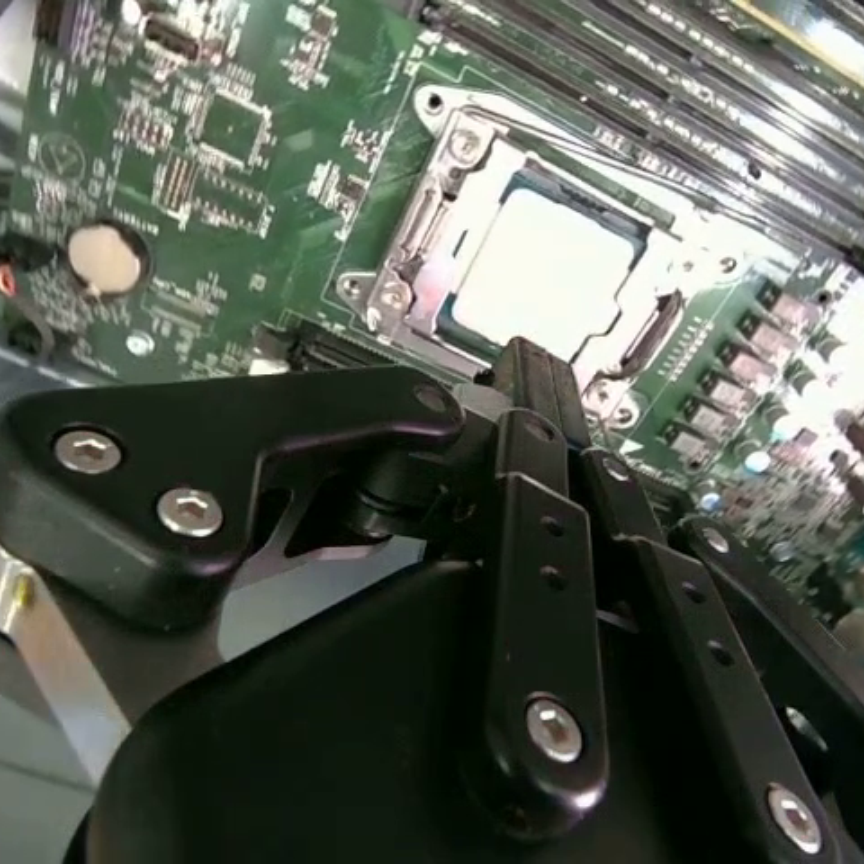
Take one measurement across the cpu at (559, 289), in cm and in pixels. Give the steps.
True span ≈ 4.4 cm
Edge pixels: (481, 248), (613, 318)
Apparent span = sqrt((613 - 481)^2 + (318 - 248)^2) = 149 px
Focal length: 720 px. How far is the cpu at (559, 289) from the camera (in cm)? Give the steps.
Depth = focal length * true span / apparent span = 720 * 4.4 / 149 = 21.3 cm
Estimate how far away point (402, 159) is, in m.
0.194
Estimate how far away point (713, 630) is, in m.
0.090
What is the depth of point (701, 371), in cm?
22.4
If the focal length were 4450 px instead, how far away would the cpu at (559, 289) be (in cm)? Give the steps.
Depth = focal length * true span / apparent span = 4450 * 4.4 / 149 = 131.4 cm
